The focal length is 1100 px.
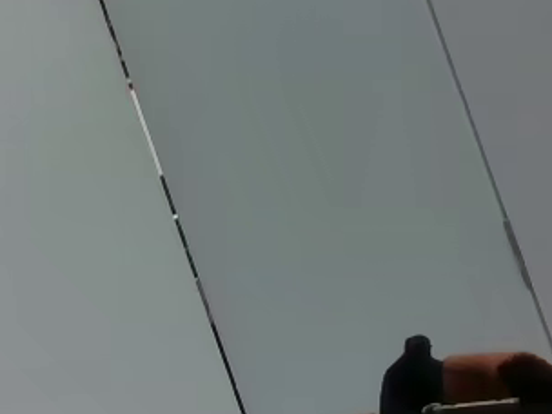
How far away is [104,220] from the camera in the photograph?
3.403ft

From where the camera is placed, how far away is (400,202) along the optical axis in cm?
81.9

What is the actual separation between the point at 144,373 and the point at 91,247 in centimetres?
12.8

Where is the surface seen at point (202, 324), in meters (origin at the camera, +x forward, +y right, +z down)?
(1.076, -0.072, 0.115)

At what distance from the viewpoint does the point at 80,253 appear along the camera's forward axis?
3.342 feet

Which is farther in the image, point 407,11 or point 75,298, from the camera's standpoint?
point 75,298

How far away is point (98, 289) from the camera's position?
3.354 ft

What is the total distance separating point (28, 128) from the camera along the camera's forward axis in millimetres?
1012

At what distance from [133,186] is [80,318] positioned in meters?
0.14

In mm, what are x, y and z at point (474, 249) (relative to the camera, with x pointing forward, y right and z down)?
(774, 139, 30)

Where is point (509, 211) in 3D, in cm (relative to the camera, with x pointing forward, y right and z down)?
(74.4, 15.6, 0.3)

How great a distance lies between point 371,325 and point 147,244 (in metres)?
0.28

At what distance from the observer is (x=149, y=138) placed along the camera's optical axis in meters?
1.07

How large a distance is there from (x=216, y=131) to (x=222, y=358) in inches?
9.33

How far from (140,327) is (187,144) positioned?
17.9cm

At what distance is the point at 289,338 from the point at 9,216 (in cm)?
27.4

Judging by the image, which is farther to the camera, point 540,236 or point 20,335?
point 20,335

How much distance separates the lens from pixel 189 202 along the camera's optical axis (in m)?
1.05

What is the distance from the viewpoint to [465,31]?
0.73 metres

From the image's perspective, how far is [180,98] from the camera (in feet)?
3.32
